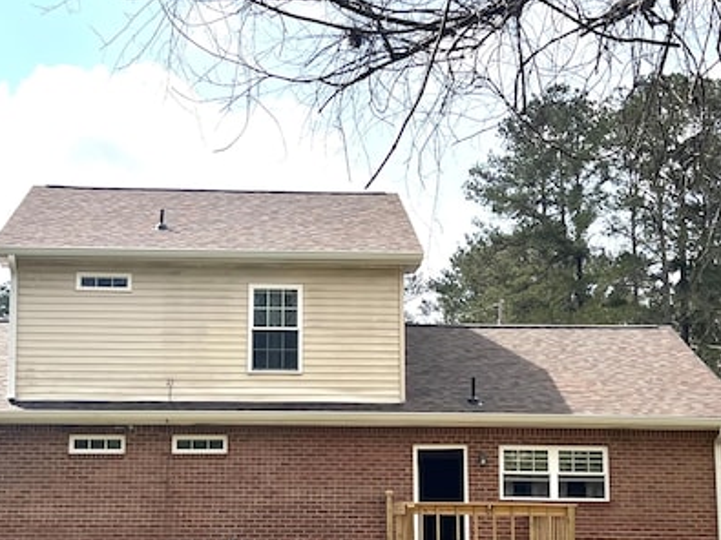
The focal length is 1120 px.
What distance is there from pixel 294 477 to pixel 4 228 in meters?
6.07

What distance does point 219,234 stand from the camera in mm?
18142

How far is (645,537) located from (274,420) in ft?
19.5

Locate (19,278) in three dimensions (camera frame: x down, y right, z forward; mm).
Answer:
(124, -5298, 17146)

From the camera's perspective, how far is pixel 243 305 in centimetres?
1748

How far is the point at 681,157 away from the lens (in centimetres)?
333

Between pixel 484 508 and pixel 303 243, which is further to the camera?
pixel 303 243

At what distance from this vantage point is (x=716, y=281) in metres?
31.2

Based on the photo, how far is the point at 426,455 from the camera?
17.2 m

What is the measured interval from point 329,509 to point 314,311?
3098mm

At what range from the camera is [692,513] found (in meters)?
17.2

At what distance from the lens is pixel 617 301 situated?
1382 inches

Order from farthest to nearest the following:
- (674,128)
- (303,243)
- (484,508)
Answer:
(303,243)
(484,508)
(674,128)

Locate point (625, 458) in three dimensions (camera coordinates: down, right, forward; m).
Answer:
(2.91, 4.06, 17.22)

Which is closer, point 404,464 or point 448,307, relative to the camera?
point 404,464

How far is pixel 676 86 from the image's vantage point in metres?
3.20

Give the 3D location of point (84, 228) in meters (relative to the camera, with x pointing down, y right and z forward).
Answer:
(-0.67, -4.49, 18.07)

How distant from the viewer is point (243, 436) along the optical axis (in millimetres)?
16878

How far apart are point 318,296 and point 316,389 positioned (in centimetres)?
149

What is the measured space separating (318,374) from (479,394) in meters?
2.60

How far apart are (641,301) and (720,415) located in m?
18.2

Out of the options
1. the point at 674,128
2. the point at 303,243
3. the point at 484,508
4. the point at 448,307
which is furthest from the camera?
the point at 448,307

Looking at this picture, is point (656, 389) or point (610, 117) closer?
point (610, 117)
